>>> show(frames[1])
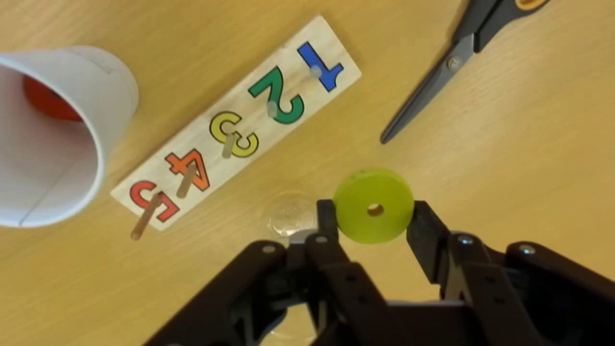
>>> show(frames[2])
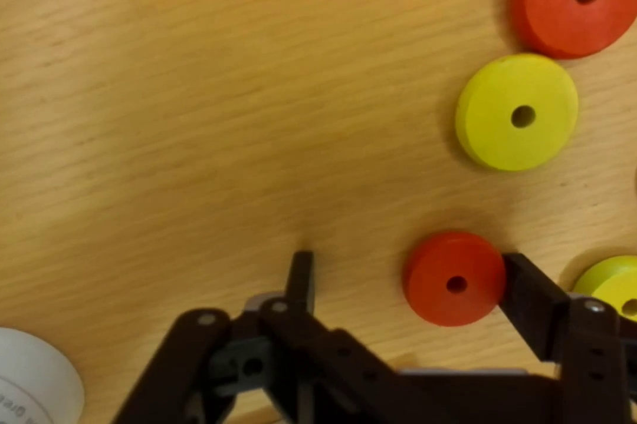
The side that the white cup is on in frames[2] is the left.
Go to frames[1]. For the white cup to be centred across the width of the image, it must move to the right.
